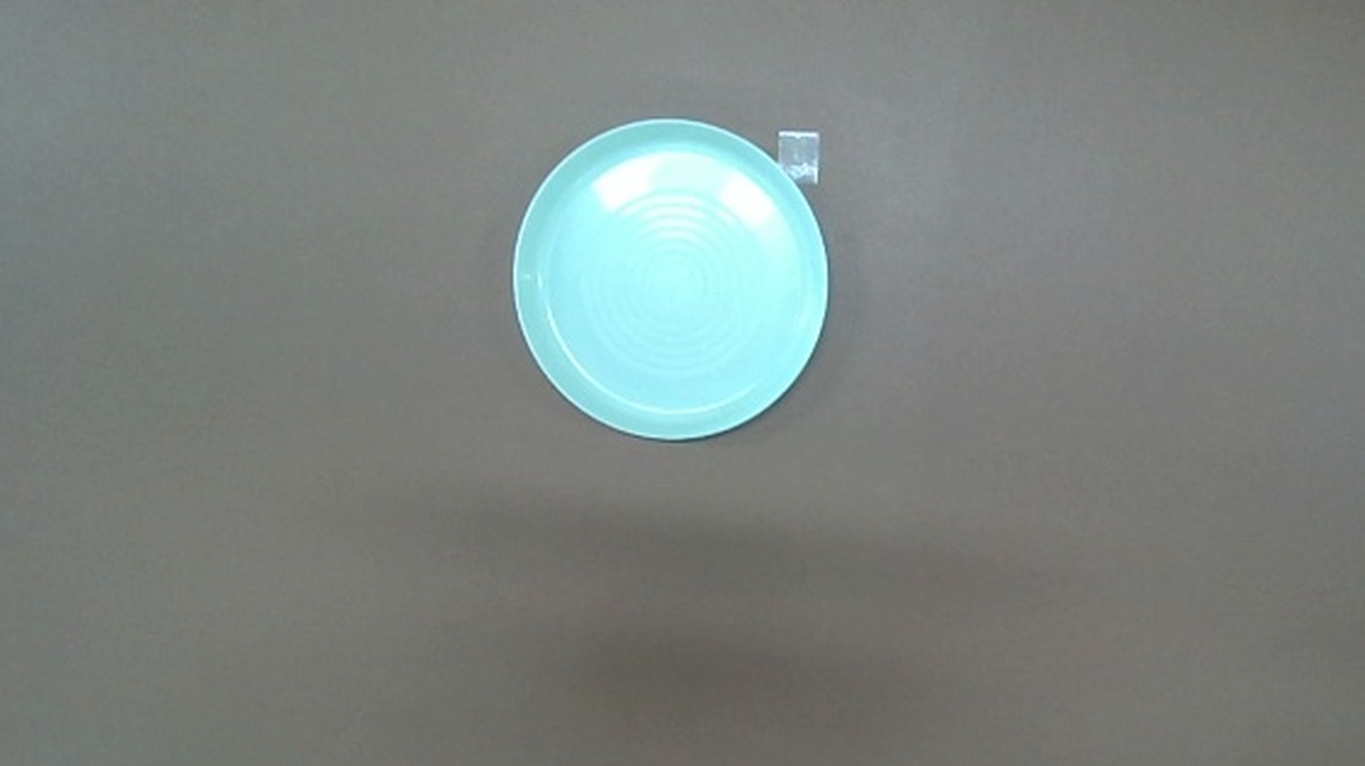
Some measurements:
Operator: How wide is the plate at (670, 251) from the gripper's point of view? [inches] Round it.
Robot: About 7 inches
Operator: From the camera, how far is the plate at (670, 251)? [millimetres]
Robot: About 561 millimetres
